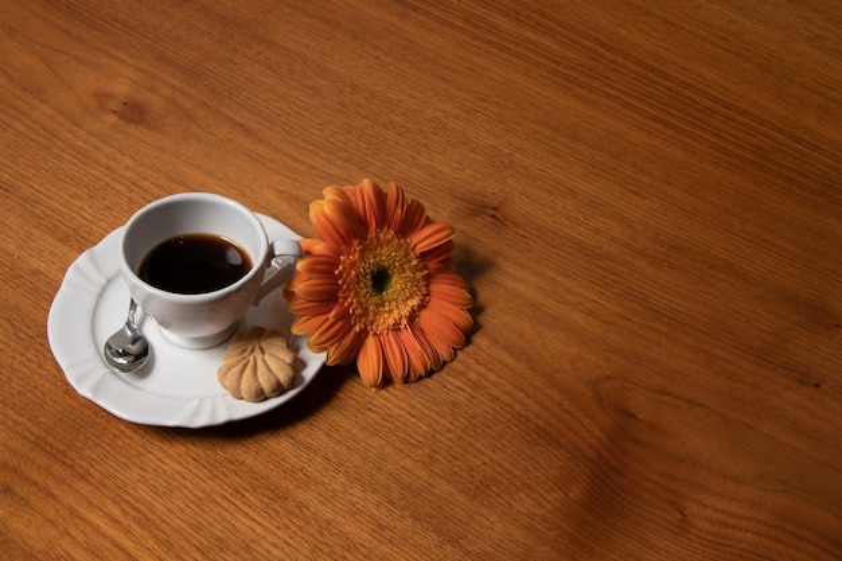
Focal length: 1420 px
Query: I'm curious how wide the sugar-dusted cookie is.
Result: Roughly 3.8 centimeters.
Query: For a 5.5 centimeters opening, is the orange gerbera flower narrow enough?
Result: No
Query: Set the gripper width for the silver teaspoon: how wide is it?
Result: That'd be about 2.2 centimeters.
Query: Is the white coffee cup small enough across to fit a 11 centimeters opening?
Result: Yes
Query: Measure the width of the white saucer from the image.
Result: Probably around 13.4 centimeters.
